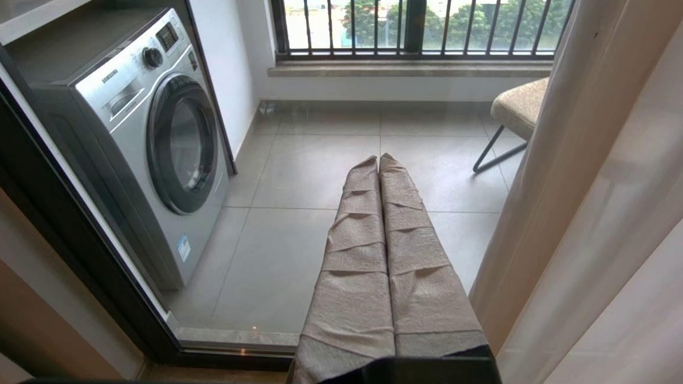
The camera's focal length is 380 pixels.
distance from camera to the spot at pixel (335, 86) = 1.96 metres
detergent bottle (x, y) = detergent bottle not found
